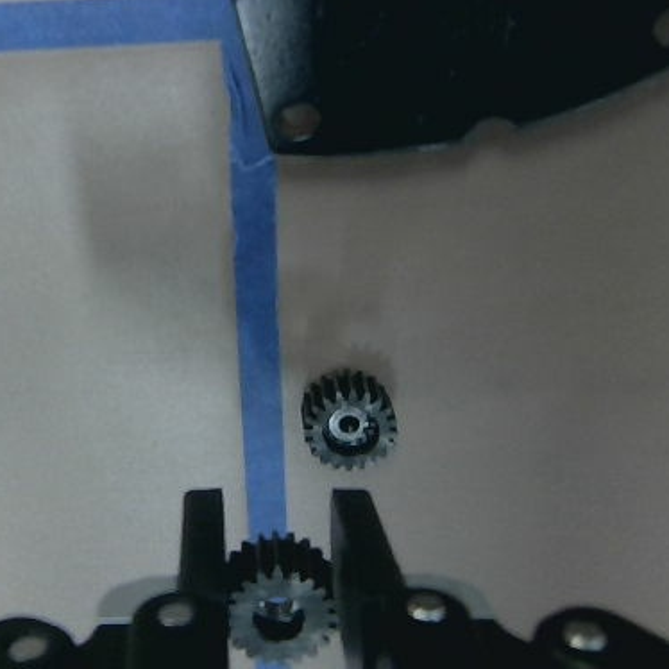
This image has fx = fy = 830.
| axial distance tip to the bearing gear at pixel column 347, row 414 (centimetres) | 3 |
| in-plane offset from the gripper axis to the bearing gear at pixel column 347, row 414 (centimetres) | 2 to the right and 1 up |
